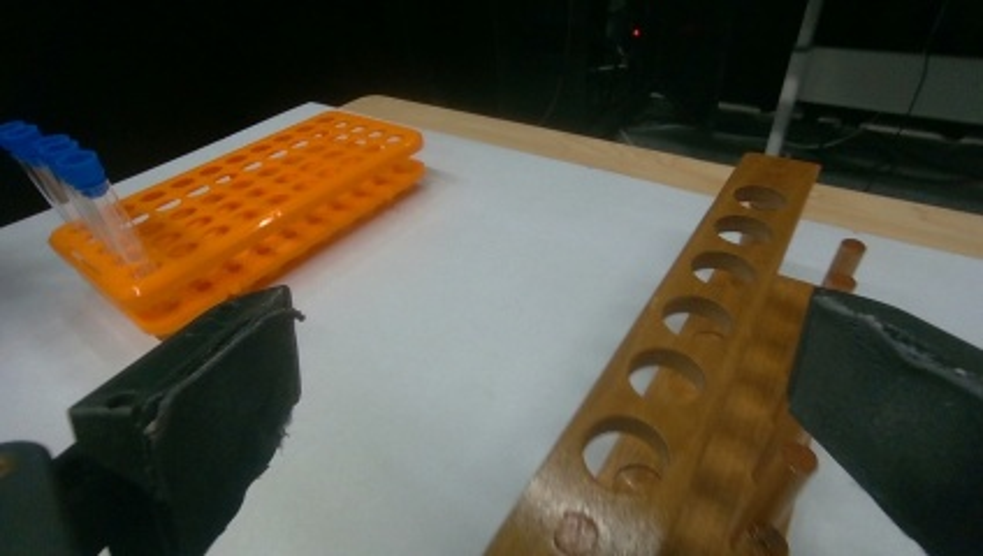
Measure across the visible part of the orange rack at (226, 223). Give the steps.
Real size ≈ 23.7 cm
Edge pixels: (96, 289), (421, 142)
Apparent size = √((421 − 96)² + (289 − 142)²) = 357 px
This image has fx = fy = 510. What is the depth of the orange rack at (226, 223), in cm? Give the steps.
Distance from the camera = focal length × real size / apparent size = 510 × 23.7 / 357 = 33.9 cm
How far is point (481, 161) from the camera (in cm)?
46.6
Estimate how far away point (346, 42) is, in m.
1.465
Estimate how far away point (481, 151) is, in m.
0.484
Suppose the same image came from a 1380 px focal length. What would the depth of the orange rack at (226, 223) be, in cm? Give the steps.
Distance from the camera = focal length × real size / apparent size = 1380 × 23.7 / 357 = 91.6 cm
